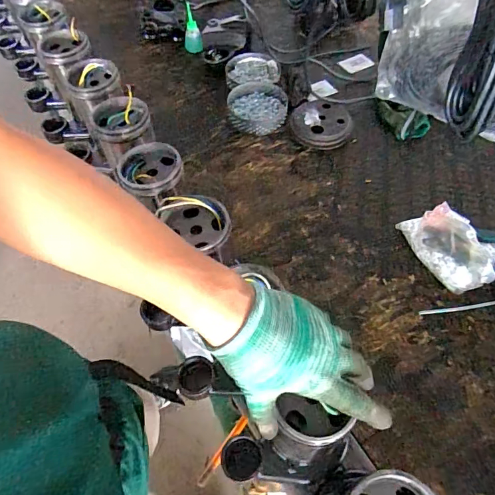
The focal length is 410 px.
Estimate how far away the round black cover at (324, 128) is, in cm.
88.4
